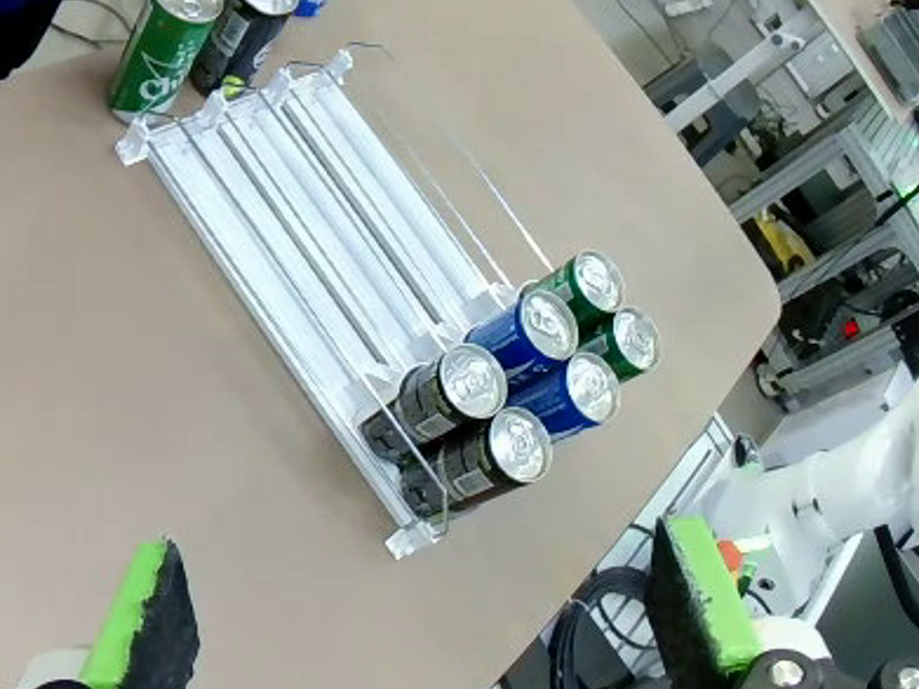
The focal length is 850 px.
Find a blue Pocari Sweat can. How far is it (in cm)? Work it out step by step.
Location: (532, 335)
Opposite edges: (499, 358), (571, 308)
Apparent span = √((571 − 499)² + (358 − 308)²) = 88 px
Physical span ≈ 6.3 cm
Distance = focal length × physical span ÷ apparent span = 850 × 6.3 ÷ 88 = 60.9 cm
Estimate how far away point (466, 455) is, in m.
0.554
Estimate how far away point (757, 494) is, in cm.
94.2
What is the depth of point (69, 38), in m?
1.734
